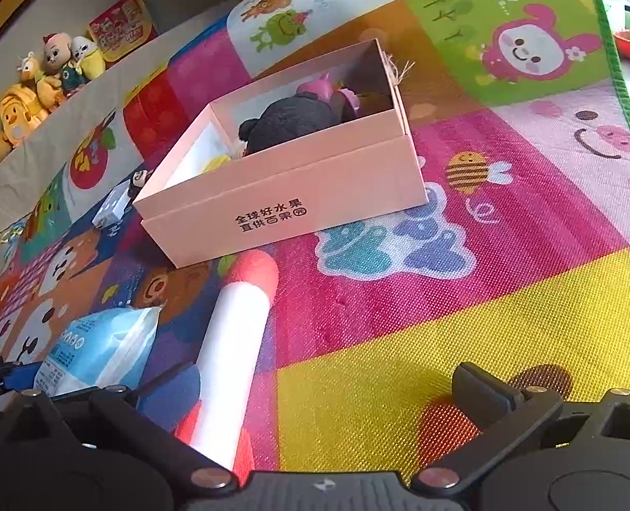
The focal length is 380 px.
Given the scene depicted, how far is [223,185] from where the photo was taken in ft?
0.80

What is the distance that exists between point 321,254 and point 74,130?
4.377 feet

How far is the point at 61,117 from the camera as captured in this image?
1134 mm

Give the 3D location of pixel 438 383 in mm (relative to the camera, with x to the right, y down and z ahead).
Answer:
(52, 54, 153)

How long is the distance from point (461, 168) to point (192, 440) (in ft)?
0.77

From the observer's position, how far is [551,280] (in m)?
0.17

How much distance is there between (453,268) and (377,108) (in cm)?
15.2

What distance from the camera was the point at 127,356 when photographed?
21.5cm

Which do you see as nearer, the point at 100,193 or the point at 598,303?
the point at 598,303

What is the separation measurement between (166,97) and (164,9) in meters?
0.93

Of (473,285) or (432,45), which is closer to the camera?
(473,285)

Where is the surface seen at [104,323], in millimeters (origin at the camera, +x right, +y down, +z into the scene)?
(-131, 41, 214)

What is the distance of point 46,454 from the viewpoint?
0.05m

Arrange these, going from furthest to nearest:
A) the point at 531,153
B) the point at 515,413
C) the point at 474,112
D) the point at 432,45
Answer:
the point at 432,45 → the point at 474,112 → the point at 531,153 → the point at 515,413

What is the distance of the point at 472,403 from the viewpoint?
0.348 feet

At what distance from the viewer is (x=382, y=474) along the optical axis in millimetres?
56

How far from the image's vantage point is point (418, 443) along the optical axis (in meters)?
0.14

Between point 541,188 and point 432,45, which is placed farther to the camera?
point 432,45

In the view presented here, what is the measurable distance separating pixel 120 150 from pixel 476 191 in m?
0.50

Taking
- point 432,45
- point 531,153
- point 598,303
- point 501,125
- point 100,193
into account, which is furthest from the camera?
point 100,193

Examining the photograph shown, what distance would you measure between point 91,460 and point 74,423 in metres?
0.03

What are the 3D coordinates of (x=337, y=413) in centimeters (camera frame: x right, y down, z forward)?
(1.0, 7.0, 16.2)

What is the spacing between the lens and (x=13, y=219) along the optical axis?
54.77 inches
